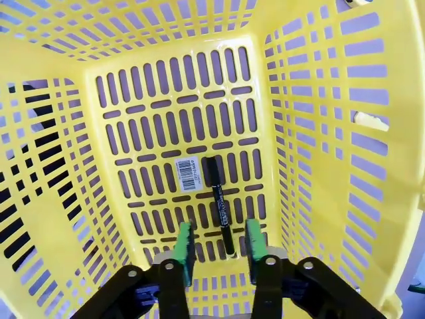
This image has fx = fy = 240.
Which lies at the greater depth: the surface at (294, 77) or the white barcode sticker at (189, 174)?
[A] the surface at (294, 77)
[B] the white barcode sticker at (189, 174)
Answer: [B] the white barcode sticker at (189, 174)
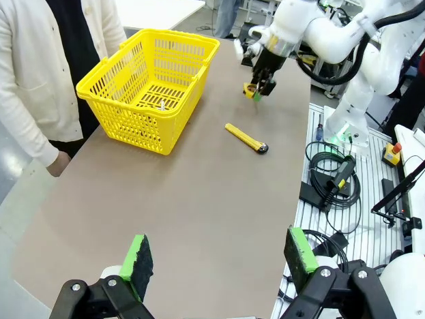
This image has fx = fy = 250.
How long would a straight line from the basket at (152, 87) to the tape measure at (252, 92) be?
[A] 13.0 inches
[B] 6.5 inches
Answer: [A] 13.0 inches
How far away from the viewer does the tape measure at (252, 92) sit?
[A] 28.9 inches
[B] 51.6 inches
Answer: [A] 28.9 inches
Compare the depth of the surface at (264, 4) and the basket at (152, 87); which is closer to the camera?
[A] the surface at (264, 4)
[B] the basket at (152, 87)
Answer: [B] the basket at (152, 87)
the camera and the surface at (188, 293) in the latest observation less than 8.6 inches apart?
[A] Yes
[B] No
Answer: [B] No
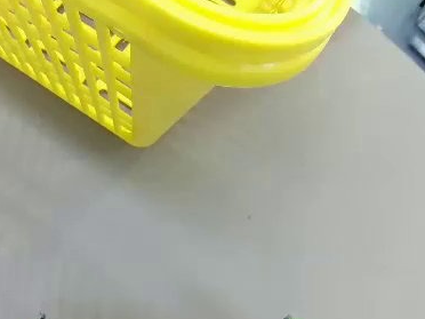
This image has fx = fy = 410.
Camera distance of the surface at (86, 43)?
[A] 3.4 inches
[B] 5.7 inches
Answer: [B] 5.7 inches
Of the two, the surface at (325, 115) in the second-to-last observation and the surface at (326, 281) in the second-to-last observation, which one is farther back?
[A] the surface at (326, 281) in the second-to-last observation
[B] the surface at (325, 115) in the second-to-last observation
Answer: [B] the surface at (325, 115) in the second-to-last observation
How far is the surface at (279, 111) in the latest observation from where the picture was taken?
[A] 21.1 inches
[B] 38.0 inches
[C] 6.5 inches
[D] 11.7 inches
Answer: [D] 11.7 inches
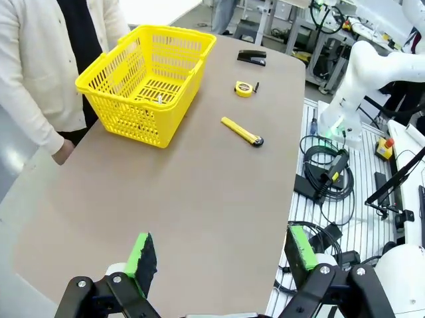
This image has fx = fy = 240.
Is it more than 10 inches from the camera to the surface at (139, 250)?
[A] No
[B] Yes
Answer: [A] No
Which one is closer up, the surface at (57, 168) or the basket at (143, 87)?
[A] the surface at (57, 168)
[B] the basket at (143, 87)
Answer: [B] the basket at (143, 87)
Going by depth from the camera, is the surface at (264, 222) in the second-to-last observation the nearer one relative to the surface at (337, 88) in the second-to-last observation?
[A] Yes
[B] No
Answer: [A] Yes
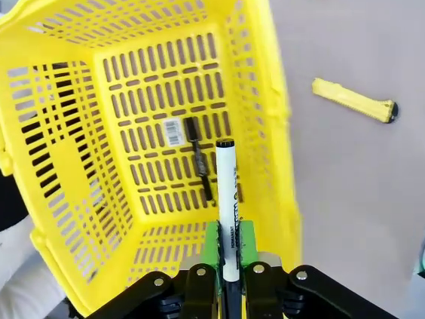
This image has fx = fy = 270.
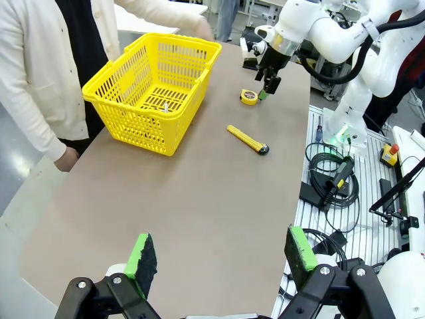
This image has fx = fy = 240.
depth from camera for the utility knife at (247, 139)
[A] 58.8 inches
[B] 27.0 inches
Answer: [B] 27.0 inches
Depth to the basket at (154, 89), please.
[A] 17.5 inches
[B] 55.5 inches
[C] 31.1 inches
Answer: [C] 31.1 inches
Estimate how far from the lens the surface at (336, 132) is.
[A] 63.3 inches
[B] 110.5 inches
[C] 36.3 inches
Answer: [C] 36.3 inches
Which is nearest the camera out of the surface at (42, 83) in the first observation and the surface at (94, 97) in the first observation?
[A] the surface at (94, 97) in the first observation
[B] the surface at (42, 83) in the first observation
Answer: [B] the surface at (42, 83) in the first observation
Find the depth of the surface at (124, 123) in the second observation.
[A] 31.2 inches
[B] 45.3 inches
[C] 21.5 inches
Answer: [C] 21.5 inches
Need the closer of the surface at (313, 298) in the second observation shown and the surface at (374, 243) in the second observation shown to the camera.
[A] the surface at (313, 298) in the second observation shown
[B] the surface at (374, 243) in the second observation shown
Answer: [A] the surface at (313, 298) in the second observation shown
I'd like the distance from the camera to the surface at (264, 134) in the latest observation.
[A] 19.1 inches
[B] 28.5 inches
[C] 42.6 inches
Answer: [B] 28.5 inches
